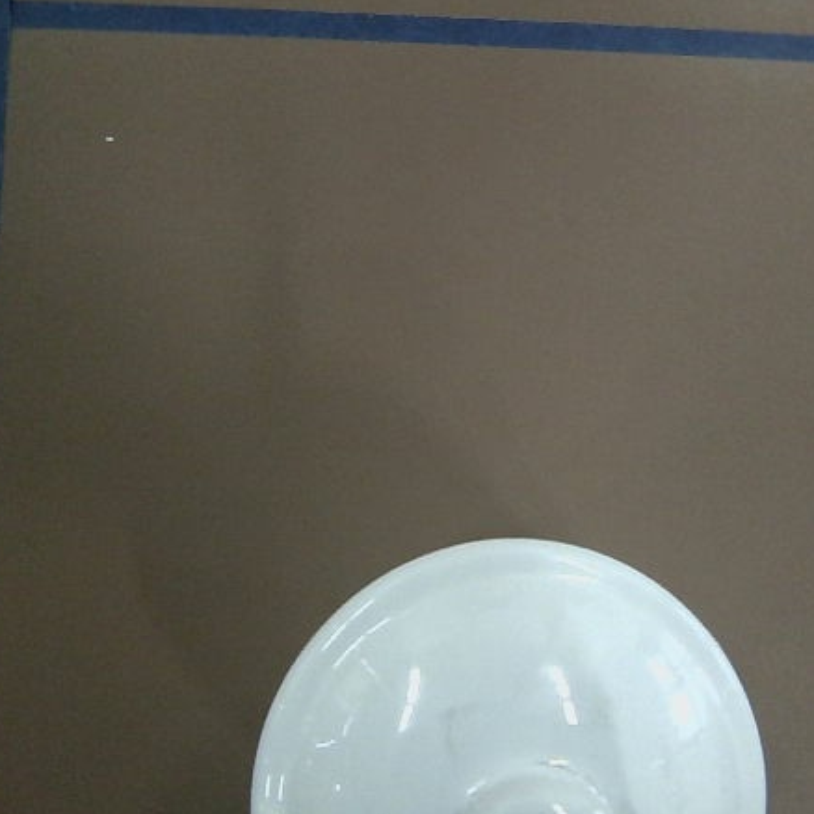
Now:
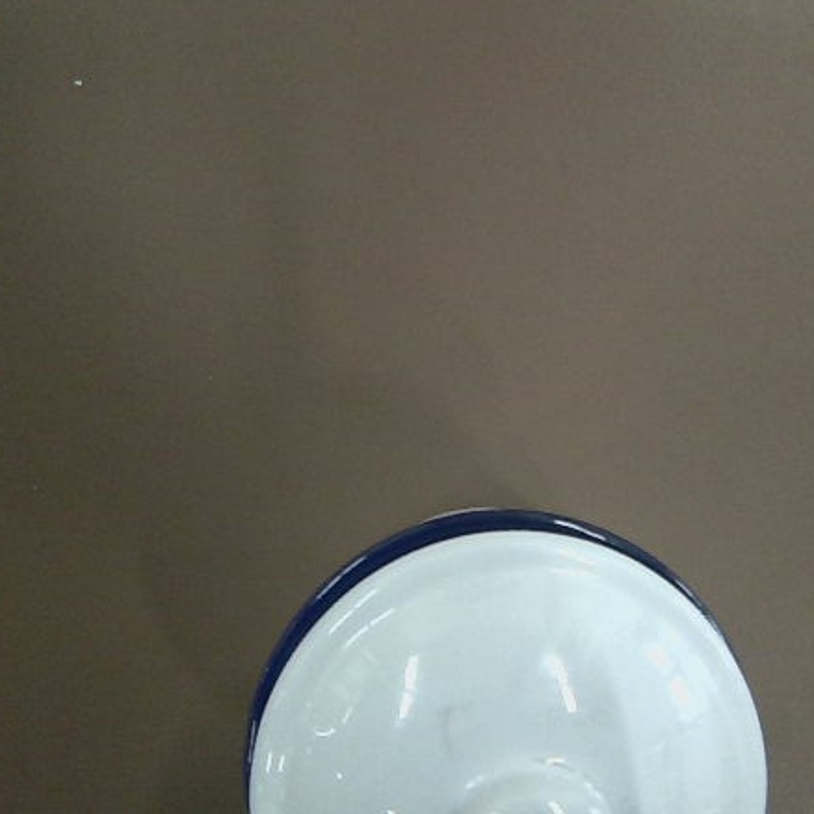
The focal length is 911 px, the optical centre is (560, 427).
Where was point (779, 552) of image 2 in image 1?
[771, 599]
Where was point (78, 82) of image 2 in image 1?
[108, 138]
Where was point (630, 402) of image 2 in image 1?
[630, 451]
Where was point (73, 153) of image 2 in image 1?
[101, 205]
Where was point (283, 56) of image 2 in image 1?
[303, 116]
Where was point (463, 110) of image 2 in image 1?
[474, 170]
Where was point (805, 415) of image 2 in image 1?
[798, 466]
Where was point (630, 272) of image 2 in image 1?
[632, 327]
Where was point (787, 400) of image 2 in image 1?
[780, 452]
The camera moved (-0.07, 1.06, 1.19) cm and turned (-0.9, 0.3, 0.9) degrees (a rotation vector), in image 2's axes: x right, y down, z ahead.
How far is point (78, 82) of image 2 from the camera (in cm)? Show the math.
In image 1: (108, 138)
Lens distortion: small
With the camera's turn undone = (108, 138) rotated by (0.9, -0.3, -0.9) degrees = (95, 129)
Shift in y = 129 - 82 = 47 px
Pixels from centre = 129 - 427 = -298 px
Depth = (focal length * move down - pixels from centre * move ahead) / shift = (911 * 1.06 - (-298) * 1.19) / 47 = (965.66 - (-354.62)) / 47 = 1320.28 / 47 = 28.1 cm
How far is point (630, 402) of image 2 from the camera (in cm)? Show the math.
In image 1: (630, 451)
Lens distortion: small
With the camera's turn undone = (630, 451) rotated by (0.9, -0.3, -0.9) degrees = (625, 436)
Shift in y = 436 - 402 = 34 px
Pixels from centre = 436 - 427 = 9 px
Depth = (focal length * move down - pixels from centre * move ahead) / shift = (911 * 1.06 - 9 * 1.19) / 34 = (965.66 - 10.71) / 34 = 954.95 / 34 = 28.1 cm
